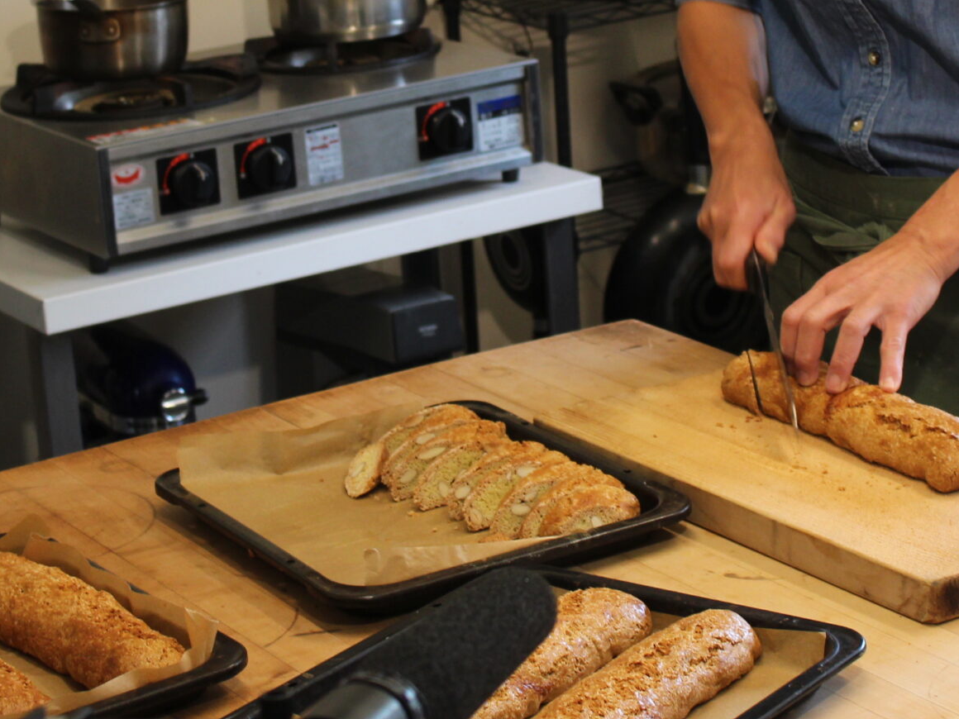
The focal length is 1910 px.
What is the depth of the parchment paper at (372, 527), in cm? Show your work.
Opposite edges: (179, 451), (515, 546)
Actual size ≈ 26.1 cm
Size in the image = √((515 - 179)² + (546 - 451)²) = 349 px
Distance = focal length × actual size / size in the image = 1910 × 26.1 / 349 = 142.8 cm
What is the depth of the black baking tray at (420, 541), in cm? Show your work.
Opposite edges: (158, 480), (685, 510)
Actual size ≈ 36.3 cm
Size in the image = √((685 - 158)² + (510 - 480)²) = 528 px
Distance = focal length × actual size / size in the image = 1910 × 36.3 / 528 = 131.3 cm
